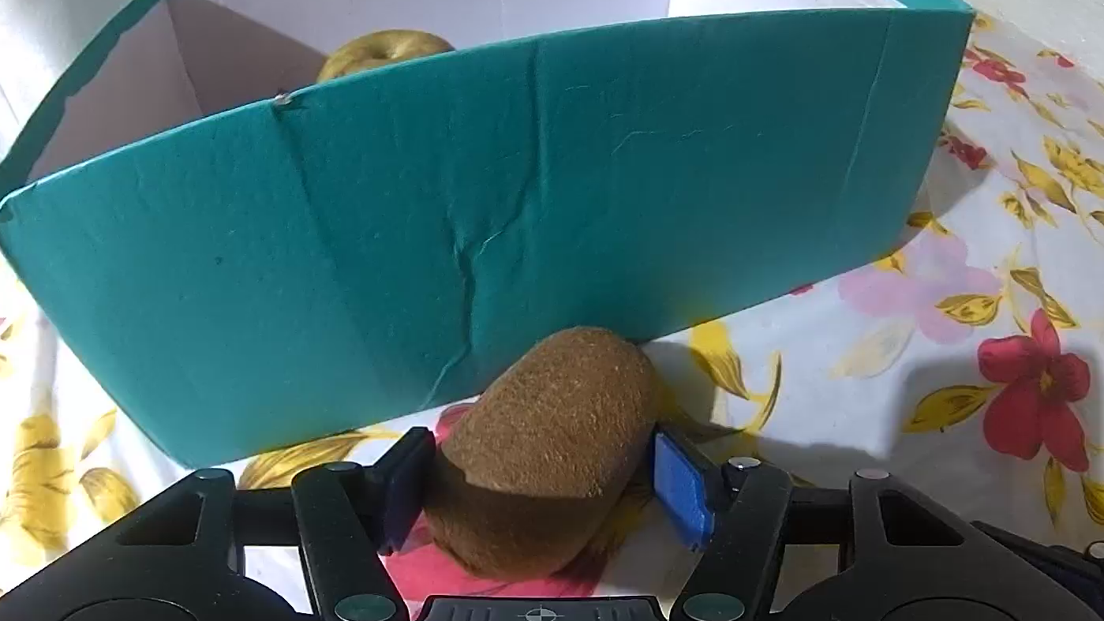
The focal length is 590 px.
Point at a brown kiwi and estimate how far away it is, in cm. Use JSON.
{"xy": [534, 466], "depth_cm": 11.8}
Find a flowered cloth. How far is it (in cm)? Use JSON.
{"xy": [994, 364], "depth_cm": 17.1}
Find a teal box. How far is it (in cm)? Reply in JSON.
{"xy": [687, 103], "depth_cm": 12.4}
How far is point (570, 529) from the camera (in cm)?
11.7
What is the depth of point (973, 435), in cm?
15.3
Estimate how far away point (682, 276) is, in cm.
16.8
